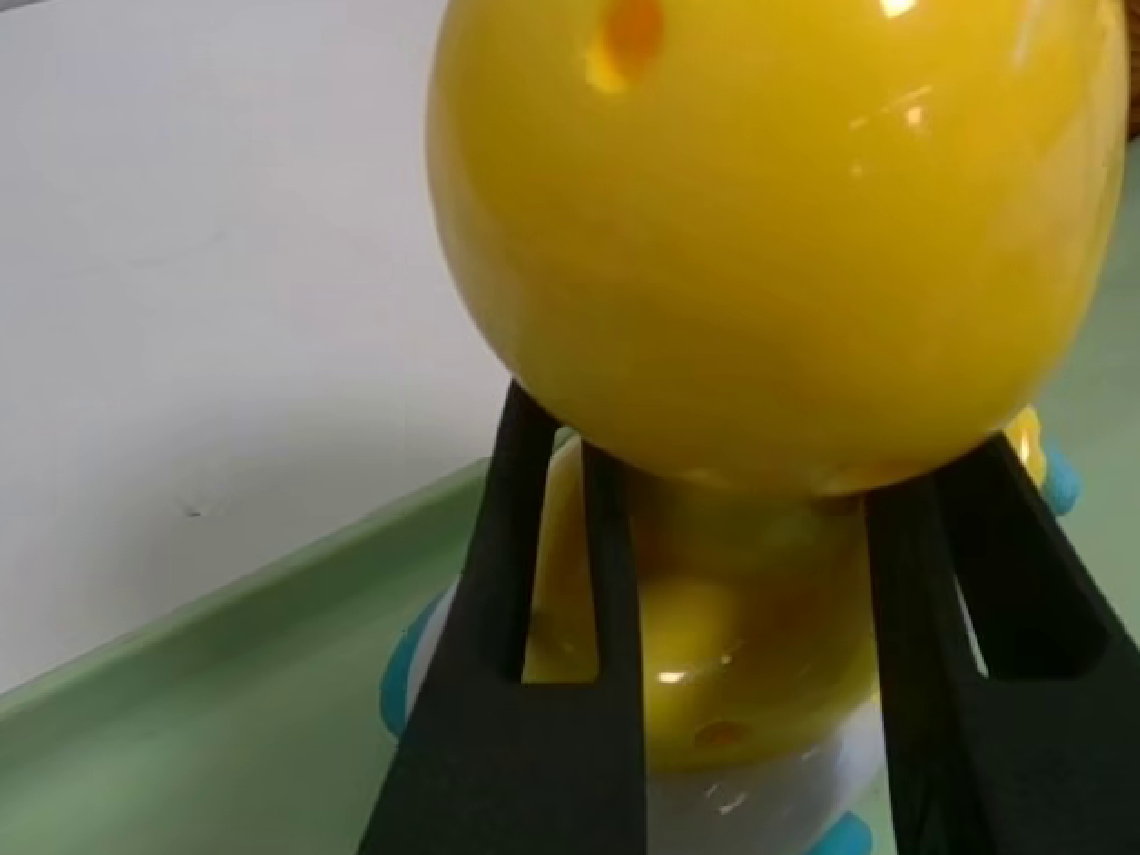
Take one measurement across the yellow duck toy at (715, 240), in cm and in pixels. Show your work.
True size ≈ 4.7 cm
Opposite edges: (483, 334), (1123, 76)
Size in the image = sqrt((1123 - 483)^2 + (334 - 76)^2) = 690 px
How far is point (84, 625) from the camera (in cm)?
16.3
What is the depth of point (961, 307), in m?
0.071
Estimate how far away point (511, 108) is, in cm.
7.3
